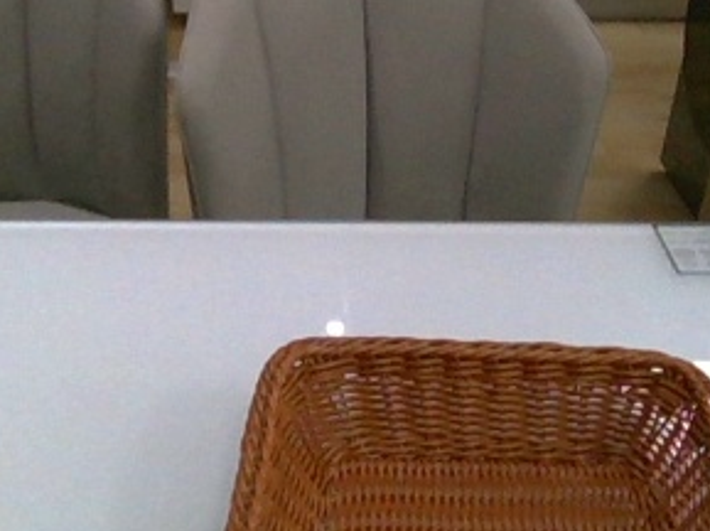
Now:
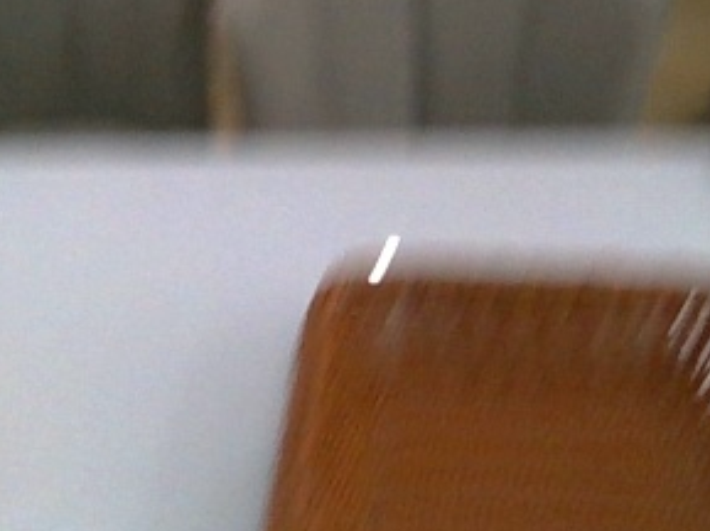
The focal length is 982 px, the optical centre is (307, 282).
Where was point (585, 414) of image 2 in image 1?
[535, 483]
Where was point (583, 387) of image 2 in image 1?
[532, 457]
